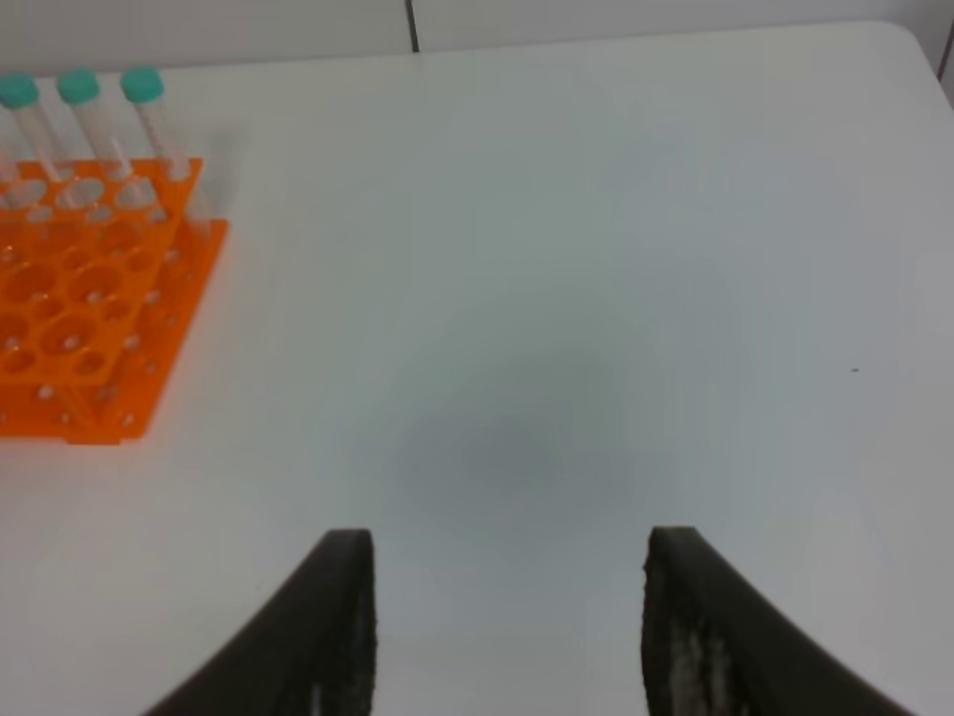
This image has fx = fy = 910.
Straight-line range from the fingertips to the teal-green cap located at column 140, row 82: 16.8 inches.
To face the test tube located at column 78, row 88 head-on, the arm should shift in its camera frame up.
Laterally, the test tube located at column 78, row 88 lies away from the gripper tips by 7.8 inches to the left.
The fingertips would draw even with the test tube located at column 78, row 88 after a forward move of 15.6 inches.
